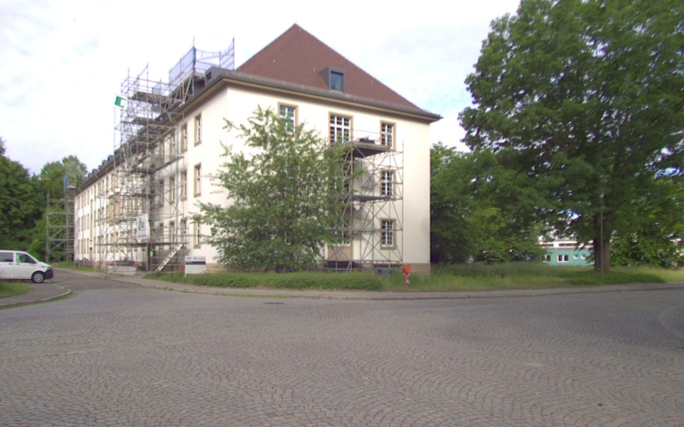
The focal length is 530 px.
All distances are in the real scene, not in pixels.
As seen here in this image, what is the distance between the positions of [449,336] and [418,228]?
30.5 meters

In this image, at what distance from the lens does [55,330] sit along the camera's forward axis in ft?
30.8

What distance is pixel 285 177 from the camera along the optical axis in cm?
2696

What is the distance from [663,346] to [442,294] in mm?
12517

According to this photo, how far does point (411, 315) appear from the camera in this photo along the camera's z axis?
13.5 m

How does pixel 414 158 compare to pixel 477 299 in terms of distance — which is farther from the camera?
pixel 414 158

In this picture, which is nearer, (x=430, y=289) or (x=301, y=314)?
(x=301, y=314)

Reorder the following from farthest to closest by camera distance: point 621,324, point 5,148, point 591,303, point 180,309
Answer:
point 5,148 → point 591,303 → point 180,309 → point 621,324

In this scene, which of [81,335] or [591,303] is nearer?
[81,335]

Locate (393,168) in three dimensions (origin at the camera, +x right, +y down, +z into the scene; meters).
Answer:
(3.73, -3.13, 39.12)

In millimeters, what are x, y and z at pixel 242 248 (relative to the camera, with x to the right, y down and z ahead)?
(-5207, 1790, 26931)

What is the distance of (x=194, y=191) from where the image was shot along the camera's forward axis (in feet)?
119

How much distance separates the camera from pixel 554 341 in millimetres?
9585

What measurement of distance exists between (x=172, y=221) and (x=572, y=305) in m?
30.8

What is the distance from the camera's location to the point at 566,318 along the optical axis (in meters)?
13.3

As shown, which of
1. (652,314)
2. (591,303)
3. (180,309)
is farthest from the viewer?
(591,303)

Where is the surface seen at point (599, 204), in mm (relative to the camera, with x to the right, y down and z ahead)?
(14544, -449, 31261)

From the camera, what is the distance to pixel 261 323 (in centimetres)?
1127

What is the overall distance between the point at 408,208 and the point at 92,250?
50183 millimetres

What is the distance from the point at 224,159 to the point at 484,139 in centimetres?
1840

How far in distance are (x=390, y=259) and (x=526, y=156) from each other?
10252mm

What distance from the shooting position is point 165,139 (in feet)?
139

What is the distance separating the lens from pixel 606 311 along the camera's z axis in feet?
50.2
